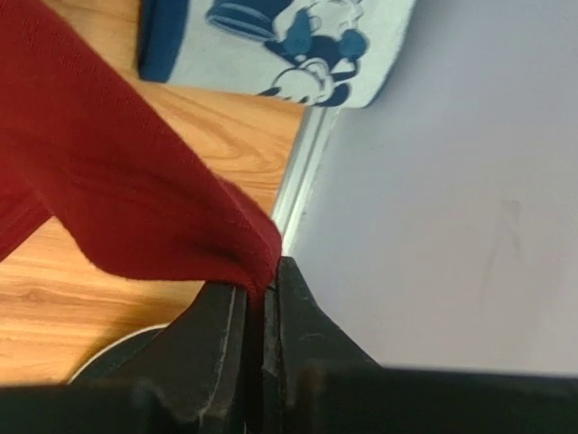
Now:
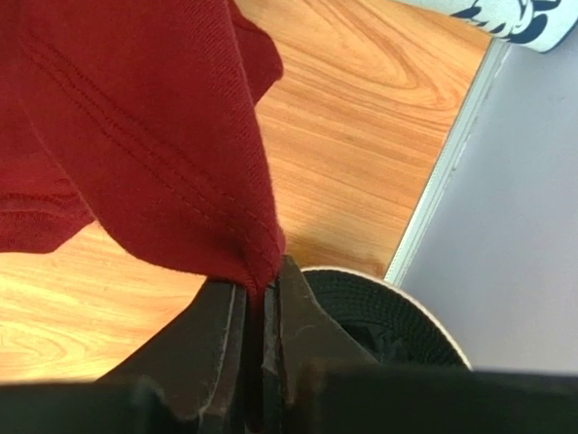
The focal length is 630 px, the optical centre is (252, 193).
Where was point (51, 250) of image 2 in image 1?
out of view
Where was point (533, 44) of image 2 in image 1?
[347, 104]
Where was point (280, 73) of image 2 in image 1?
hidden
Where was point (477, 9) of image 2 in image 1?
[277, 88]
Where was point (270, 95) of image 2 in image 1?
hidden
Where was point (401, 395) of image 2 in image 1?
on the gripper
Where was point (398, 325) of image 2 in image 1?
hidden
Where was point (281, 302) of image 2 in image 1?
on the gripper
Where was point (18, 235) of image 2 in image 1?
out of view
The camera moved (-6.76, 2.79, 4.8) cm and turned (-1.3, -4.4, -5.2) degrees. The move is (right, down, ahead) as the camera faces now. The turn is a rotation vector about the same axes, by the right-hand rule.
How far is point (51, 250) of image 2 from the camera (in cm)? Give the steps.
Match in image 1: out of view, so can't triangulate
Depth by eye ~ 28.7 cm
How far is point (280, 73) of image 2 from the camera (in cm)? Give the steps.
Match in image 1: hidden, so can't triangulate
Depth by eye ~ 30.9 cm
